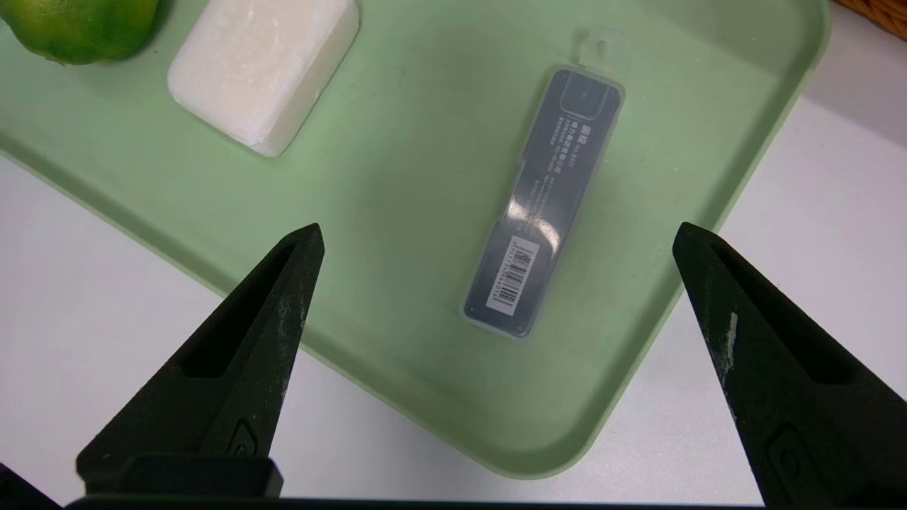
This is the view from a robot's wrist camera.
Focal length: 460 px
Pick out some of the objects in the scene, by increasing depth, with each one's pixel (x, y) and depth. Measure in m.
1. gray plastic case: [575, 122], 0.209 m
2. white soap bar: [254, 71], 0.209 m
3. green tray: [405, 165], 0.229 m

